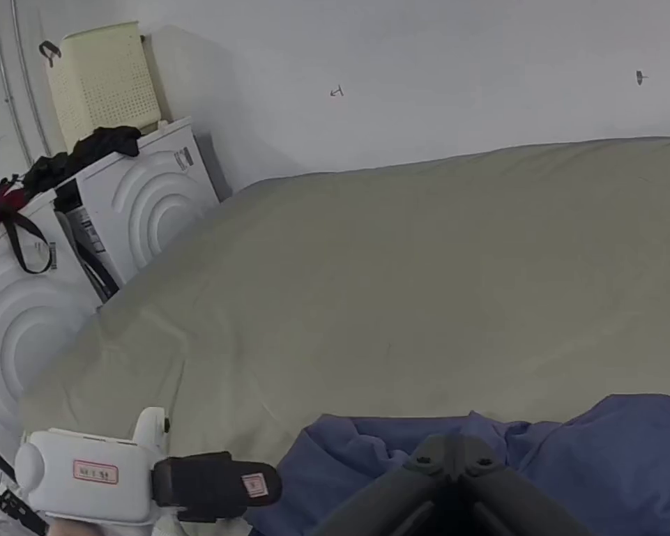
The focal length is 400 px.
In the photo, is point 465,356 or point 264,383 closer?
point 465,356

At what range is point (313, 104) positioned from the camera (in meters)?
1.34

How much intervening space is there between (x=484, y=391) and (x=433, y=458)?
33.5 centimetres

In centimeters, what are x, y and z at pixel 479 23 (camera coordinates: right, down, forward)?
(37.6, -72.7, 96.7)

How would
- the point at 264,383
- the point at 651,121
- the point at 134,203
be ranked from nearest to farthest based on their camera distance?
the point at 264,383
the point at 651,121
the point at 134,203

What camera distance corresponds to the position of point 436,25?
3.368 ft

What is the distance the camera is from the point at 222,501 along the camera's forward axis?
27.8cm

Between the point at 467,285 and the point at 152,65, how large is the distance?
5.592 ft

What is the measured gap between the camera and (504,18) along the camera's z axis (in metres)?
0.93

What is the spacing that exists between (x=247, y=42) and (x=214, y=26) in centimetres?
17.9

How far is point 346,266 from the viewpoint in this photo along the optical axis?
2.358 ft

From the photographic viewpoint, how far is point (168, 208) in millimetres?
1374

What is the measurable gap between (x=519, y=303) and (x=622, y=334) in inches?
5.69

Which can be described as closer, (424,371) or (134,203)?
(424,371)

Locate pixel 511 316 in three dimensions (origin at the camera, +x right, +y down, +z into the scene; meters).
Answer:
(0.219, 0.063, 0.461)

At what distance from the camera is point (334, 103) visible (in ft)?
4.29

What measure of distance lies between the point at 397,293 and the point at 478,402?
248mm

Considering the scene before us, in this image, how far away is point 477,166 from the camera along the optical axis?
0.97 m

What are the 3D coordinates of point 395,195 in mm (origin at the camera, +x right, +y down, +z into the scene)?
(145, -178, 955)

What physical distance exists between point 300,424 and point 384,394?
0.339 ft

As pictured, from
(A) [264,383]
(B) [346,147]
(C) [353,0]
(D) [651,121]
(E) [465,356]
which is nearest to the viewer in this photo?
(E) [465,356]

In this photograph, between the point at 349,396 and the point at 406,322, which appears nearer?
the point at 349,396

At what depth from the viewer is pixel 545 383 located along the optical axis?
35.7cm
